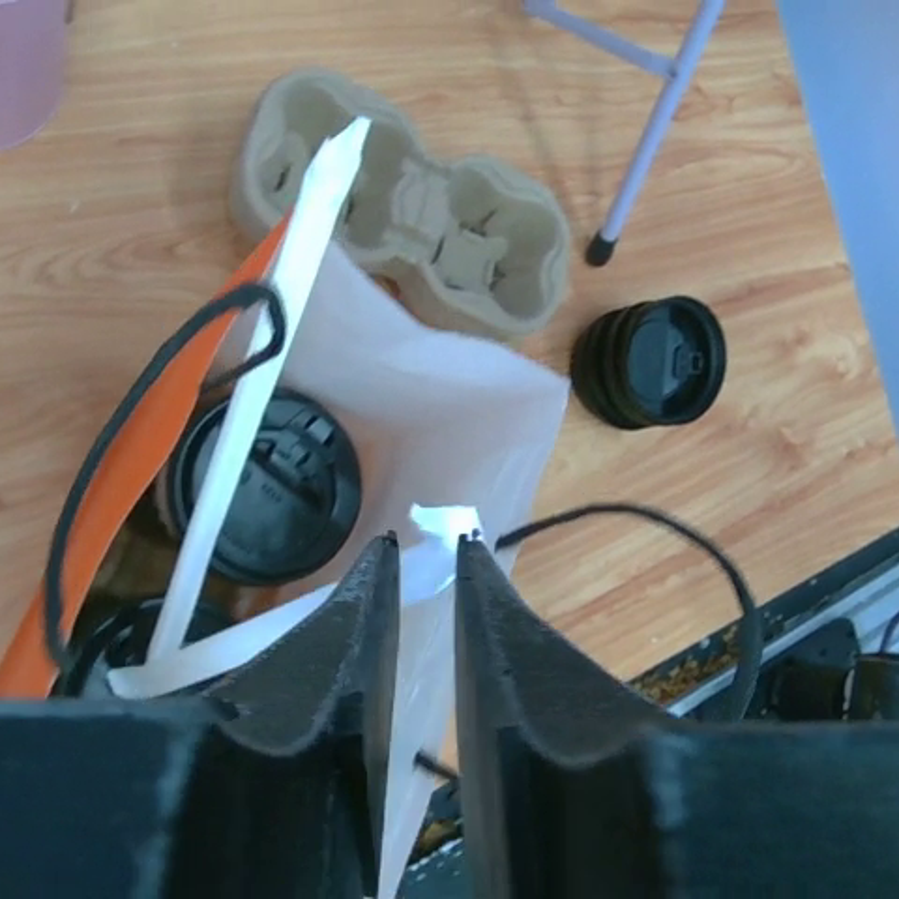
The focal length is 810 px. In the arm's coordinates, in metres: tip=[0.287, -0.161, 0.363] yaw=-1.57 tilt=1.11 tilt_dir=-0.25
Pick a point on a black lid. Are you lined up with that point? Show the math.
Black lid: at (294, 501)
Going straight down, the gripper lands at: (153, 574)
Gap right in the picture ≈ 0.040 m
Gap up in the picture ≈ 0.032 m
Picture right, in the arm's axes = (cos(yaw), sin(yaw)) = (cos(-1.57), sin(-1.57)) = (0.001, -1.000)
Picture up, in the arm's axes = (-sin(yaw), cos(yaw)) = (1.000, 0.001)
Move = gap right * picture right + gap up * picture up = 0.040 * (0.001, -1.000) + 0.032 * (1.000, 0.001) = (0.032, -0.040) m
Goal = tip + move = (0.287, -0.161) + (0.032, -0.040) = (0.319, -0.201) m
Length of the move = sqrt(0.032^2 + (-0.040)^2) = 0.051 m
Lined up (within 0.02 m)? 0.051 >= 0.02, so no
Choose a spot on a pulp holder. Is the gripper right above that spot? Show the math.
Pulp holder: at (450, 225)
Going straight down, the gripper lands at: (153, 574)
Gap right in the picture ≈ 0.167 m
Gap up in the picture ≈ 0.231 m
Picture right, in the arm's axes = (cos(yaw), sin(yaw)) = (cos(-1.57), sin(-1.57)) = (0.001, -1.000)
Picture up, in the arm's axes = (-sin(yaw), cos(yaw)) = (1.000, 0.001)
Move = gap right * picture right + gap up * picture up = 0.167 * (0.001, -1.000) + 0.231 * (1.000, 0.001) = (0.231, -0.167) m
Goal = tip + move = (0.287, -0.161) + (0.231, -0.167) = (0.518, -0.328) m
Length of the move = sqrt(0.231^2 + (-0.167)^2) = 0.285 m
Lined up (within 0.02 m)? 0.285 >= 0.02, so no
